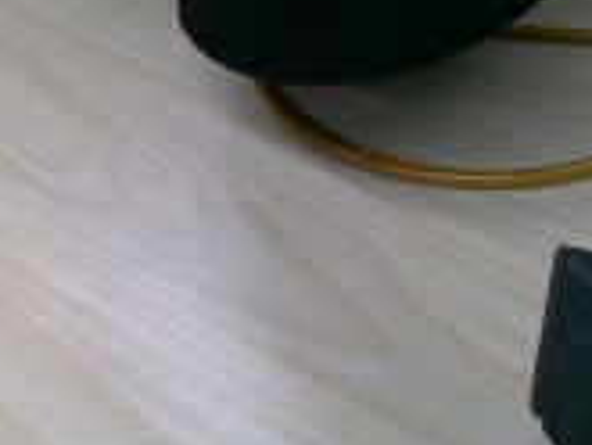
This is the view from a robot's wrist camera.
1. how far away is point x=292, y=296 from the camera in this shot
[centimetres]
Roughly 21.5 centimetres from the viewpoint.
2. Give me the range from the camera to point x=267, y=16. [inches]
Roughly 7.8 inches from the viewpoint.
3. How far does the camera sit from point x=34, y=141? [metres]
I'd estimate 0.268 metres.
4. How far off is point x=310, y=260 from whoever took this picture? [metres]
Depth: 0.223 metres.
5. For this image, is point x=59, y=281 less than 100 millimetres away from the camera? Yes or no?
no
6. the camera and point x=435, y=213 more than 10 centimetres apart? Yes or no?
yes
